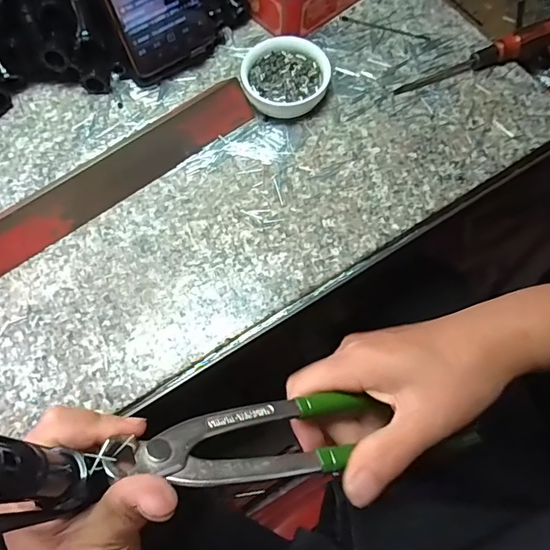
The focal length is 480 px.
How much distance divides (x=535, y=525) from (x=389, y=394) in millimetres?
85

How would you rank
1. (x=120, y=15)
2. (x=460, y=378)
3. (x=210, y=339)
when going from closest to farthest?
(x=460, y=378)
(x=210, y=339)
(x=120, y=15)

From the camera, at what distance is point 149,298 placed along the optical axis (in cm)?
35.1

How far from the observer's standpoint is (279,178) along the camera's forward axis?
1.294 ft

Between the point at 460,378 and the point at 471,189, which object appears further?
the point at 471,189

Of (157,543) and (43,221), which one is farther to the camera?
(157,543)

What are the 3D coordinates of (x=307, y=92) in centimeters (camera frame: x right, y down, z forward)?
(2.7, -15.3, 41.1)

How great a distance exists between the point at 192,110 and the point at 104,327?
18.6 cm

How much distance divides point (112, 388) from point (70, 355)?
4.0 centimetres

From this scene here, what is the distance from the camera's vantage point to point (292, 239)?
373 mm

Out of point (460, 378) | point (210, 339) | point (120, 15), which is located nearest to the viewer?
point (460, 378)

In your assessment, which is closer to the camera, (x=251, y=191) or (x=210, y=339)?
(x=210, y=339)

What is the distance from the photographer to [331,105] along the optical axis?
426mm

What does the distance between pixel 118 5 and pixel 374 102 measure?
22.3 centimetres

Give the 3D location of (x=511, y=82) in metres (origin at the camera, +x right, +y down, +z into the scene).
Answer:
(0.204, -0.167, 0.440)

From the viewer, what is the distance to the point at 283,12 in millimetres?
425

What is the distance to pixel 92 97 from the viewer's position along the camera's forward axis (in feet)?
1.390

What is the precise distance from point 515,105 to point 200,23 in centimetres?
27.7

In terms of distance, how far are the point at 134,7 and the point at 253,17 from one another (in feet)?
0.414

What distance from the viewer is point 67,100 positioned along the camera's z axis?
16.67 inches

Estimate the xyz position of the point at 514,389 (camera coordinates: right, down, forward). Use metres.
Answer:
(0.209, 0.100, 0.440)

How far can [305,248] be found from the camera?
14.57 inches

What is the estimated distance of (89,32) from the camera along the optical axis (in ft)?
1.299
